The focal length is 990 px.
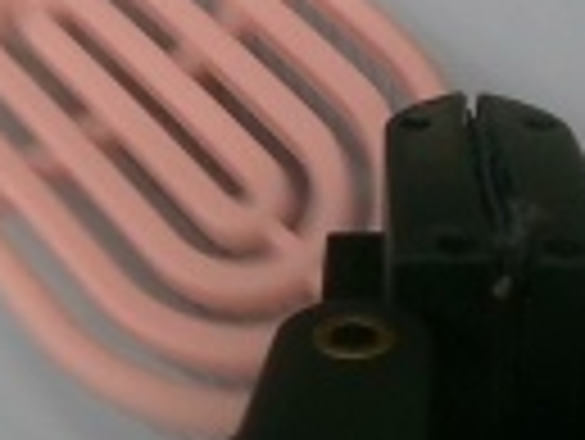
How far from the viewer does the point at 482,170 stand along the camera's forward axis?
93 millimetres

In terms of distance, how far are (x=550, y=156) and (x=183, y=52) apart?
0.287 ft

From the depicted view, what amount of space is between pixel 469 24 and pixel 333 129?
52mm

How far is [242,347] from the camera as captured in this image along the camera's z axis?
0.429ft

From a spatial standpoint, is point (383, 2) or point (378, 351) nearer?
point (378, 351)

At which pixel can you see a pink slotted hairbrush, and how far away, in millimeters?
[115, 111], 158 millimeters

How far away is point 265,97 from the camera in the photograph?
0.510 feet

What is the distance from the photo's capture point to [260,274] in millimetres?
136

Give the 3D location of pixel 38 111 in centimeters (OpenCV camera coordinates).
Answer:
(-4.0, -1.8, 16.0)

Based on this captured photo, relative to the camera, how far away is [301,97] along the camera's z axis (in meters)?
0.17

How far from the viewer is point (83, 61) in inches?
6.49

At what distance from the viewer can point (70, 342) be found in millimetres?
137

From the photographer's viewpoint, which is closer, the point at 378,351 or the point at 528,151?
the point at 378,351

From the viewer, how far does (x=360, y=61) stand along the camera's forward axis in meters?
0.17

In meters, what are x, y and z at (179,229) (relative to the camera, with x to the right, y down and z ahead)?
(-0.017, 0.001, 0.158)

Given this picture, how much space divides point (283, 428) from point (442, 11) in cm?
14.8

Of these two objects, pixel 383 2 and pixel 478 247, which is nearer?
pixel 478 247

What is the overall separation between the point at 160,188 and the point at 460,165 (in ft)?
0.23
